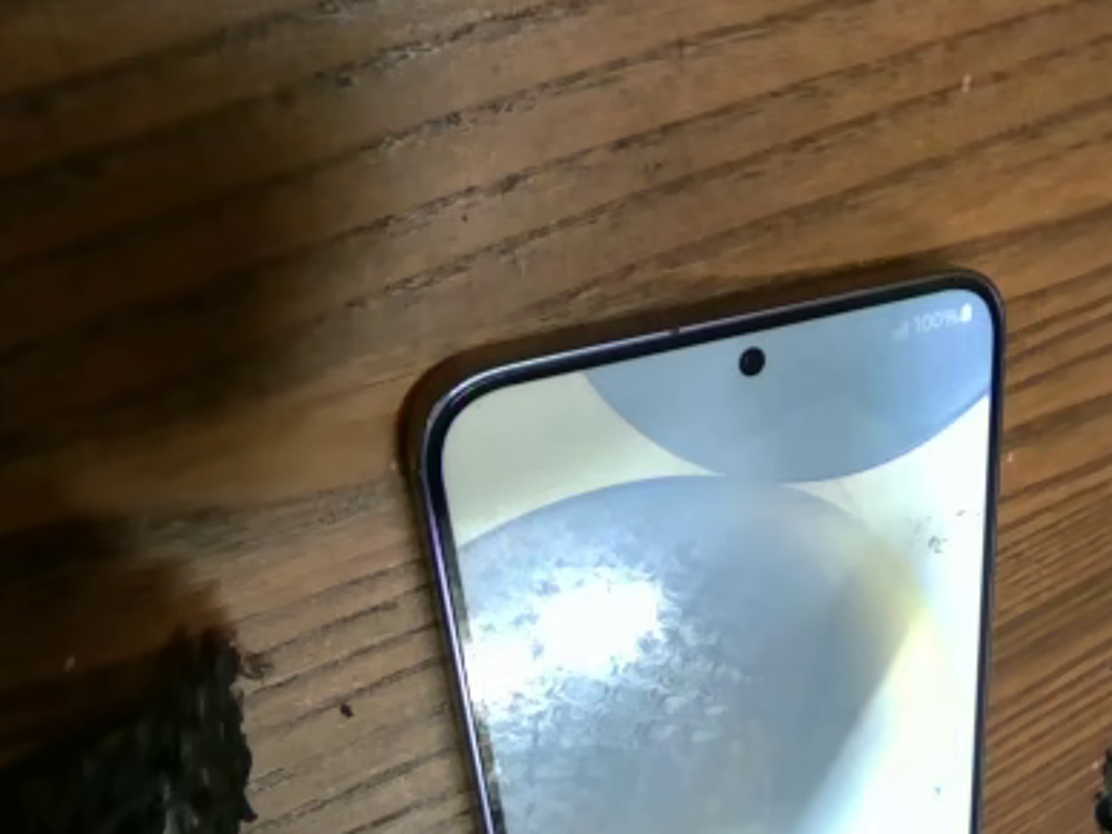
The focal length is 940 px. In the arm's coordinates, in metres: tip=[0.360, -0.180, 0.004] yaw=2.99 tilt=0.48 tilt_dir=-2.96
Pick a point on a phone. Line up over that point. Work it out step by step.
Phone: at (709, 488)
Where the gripper would land: (613, 642)
Offset right in the picture ≈ 0.012 m
Offset up in the picture ≈ 0.017 m
Picture right, in the arm's axes = (cos(yaw), sin(yaw)) = (cos(2.99), sin(2.99)) = (-0.989, 0.151)
Picture up, in the arm's axes = (-sin(yaw), cos(yaw)) = (-0.151, -0.989)
Move = offset right × picture right + offset up × picture up = 0.012 × (-0.989, 0.151) + 0.017 × (-0.151, -0.989) = (-0.014, -0.015) m
New position = tip + move = (0.360, -0.180) + (-0.014, -0.015) = (0.346, -0.195) m
Length of the move = √((-0.014)² + (-0.015)²) = 0.021 m
Lined up before the move (within 0.02 m)? 0.021 ≥ 0.02, so no
